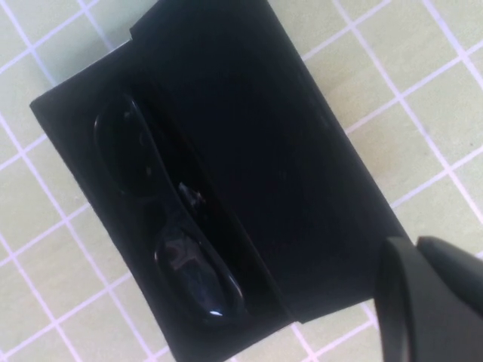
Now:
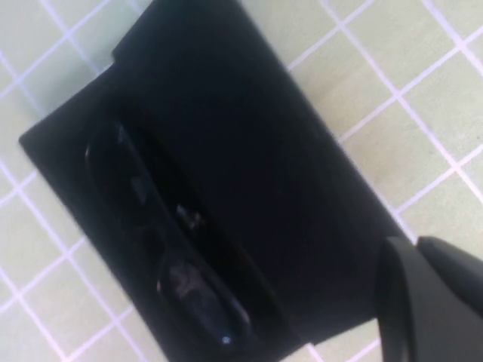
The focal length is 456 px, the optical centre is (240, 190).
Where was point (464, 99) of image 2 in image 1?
[461, 106]
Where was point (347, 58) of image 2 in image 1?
[355, 57]
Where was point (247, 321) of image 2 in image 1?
[241, 296]
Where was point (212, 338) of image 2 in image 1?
[204, 310]
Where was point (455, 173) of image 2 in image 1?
[447, 175]
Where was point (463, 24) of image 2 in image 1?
[467, 36]
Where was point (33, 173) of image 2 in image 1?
[39, 139]
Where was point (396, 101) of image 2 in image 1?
[398, 102]
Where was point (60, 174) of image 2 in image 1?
[70, 139]
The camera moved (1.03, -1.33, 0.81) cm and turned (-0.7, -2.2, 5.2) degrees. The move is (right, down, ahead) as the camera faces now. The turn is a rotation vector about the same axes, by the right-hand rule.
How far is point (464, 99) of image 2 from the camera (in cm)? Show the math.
Same point in image 1: (461, 106)
Lens distortion: small
With the camera's turn undone = (461, 106) rotated by (0.7, 2.2, -5.2) degrees = (475, 78)
Parallax in y = 78 − 99 = -21 px
Pixels from centre = 78 − 190 = -112 px
Depth = (focal length × move down − pixels from centre × move ahead) ÷ parallax = (456 × (-1.33) − (-112) × 0.81) ÷ (-21) = (-606.48 − (-90.72)) ÷ (-21) = -515.76 ÷ (-21) = 24.6 cm
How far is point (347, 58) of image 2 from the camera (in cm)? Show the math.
Same point in image 1: (355, 57)
Lens distortion: small
With the camera's turn undone = (355, 57) rotated by (0.7, 2.2, -5.2) degrees = (361, 39)
Parallax in y = 39 − 58 = -19 px
Pixels from centre = 39 − 190 = -151 px
Depth = (focal length × move down − pixels from centre × move ahead) ÷ parallax = (456 × (-1.33) − (-151) × 0.81) ÷ (-19) = (-606.48 − (-122.31)) ÷ (-19) = -484.17 ÷ (-19) = 25.5 cm
